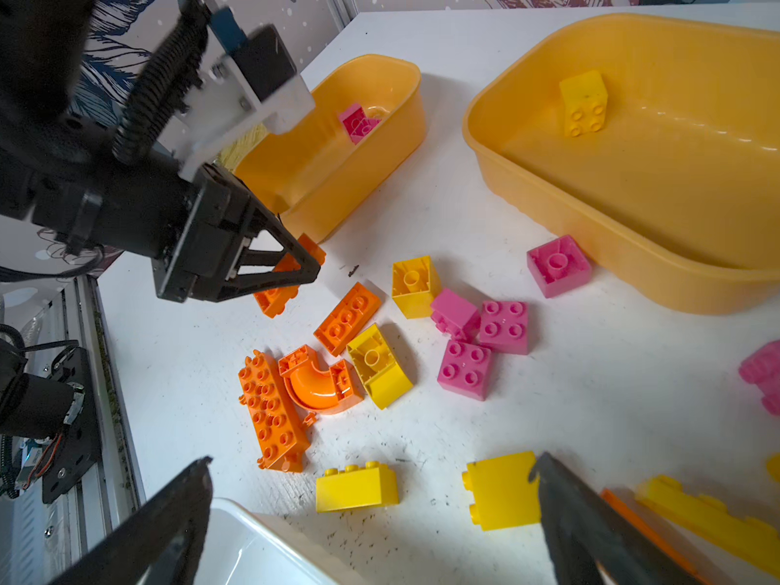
If the yellow block at (x=749, y=539) gets towed away from the middle of the image, which side goes first, right or left?
Answer: right
Picture a shutter sliding down over the image from the top. Which gets covered first: the yellow brick at (x=583, y=90) or the yellow block at (x=749, y=539)?
Answer: the yellow brick
If the photo is cropped starting at the upper edge, would the yellow brick at (x=583, y=90) be removed before the yellow block at (x=749, y=539)?
Answer: yes
